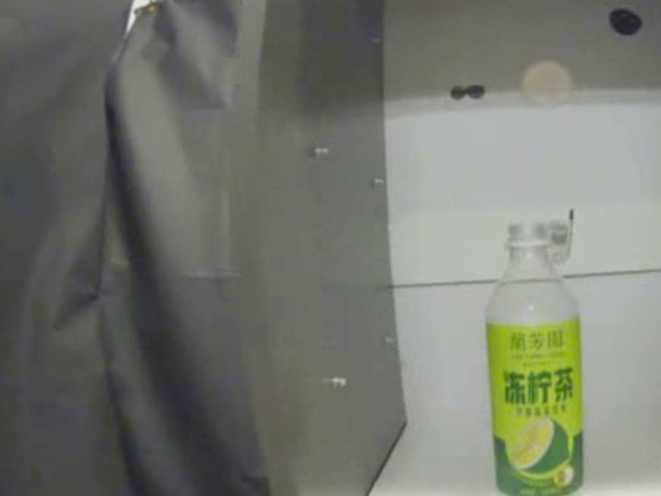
[request] How far off is point (487, 155) from whoever took this picture?
[reply] About 53.7 cm from the camera.
[request] The tall grey cabinet at (315, 158) or point (217, 342): which one is nearer the camera?
[reply] The tall grey cabinet at (315, 158) is closer.
[request] In terms of distance to the camera, which is greater: point (627, 261) or point (68, 24)?
[reply] That would be point (68, 24).
